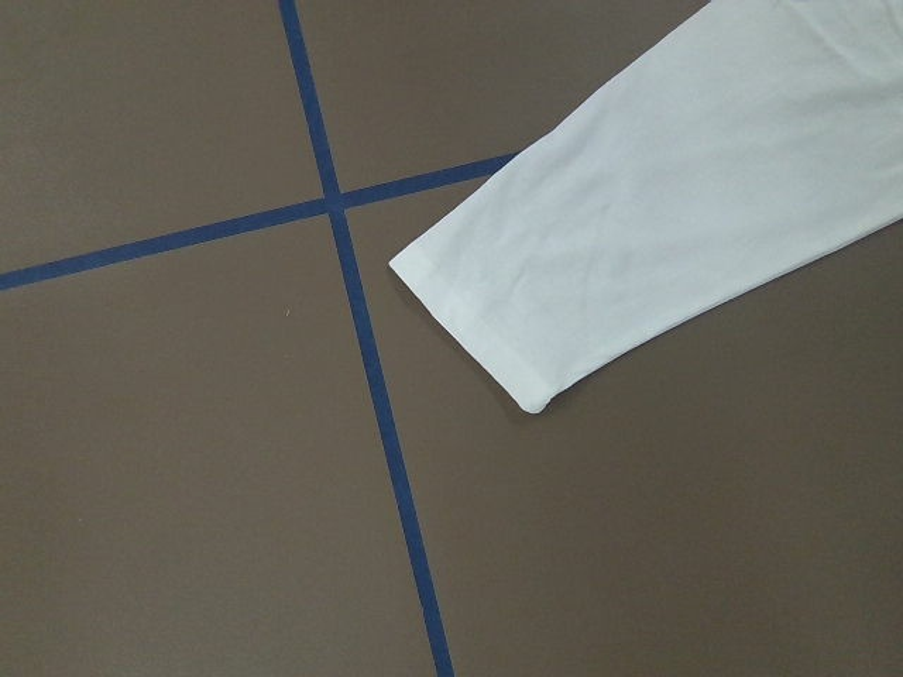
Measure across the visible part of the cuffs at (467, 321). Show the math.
Real span ~ 12.7 cm
Edges: (402, 251), (545, 405)
Span in pixels = sqrt((545 - 402)**2 + (405 - 251)**2) = 210 px
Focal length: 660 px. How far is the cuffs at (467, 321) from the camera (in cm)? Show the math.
Depth = focal length * real span / span in pixels = 660 * 12.7 / 210 = 39.9 cm
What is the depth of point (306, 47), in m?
0.40
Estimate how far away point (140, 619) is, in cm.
38.8
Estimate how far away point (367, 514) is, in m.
0.39
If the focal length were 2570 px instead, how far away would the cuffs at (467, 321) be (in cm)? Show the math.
Depth = focal length * real span / span in pixels = 2570 * 12.7 / 210 = 155.4 cm
